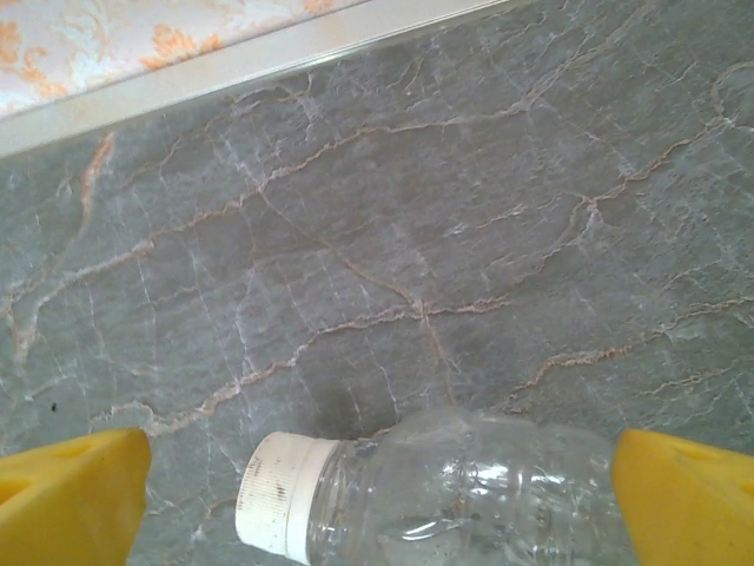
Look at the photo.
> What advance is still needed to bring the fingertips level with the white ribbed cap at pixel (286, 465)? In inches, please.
0.6 inches.
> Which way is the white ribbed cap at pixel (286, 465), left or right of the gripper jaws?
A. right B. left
B
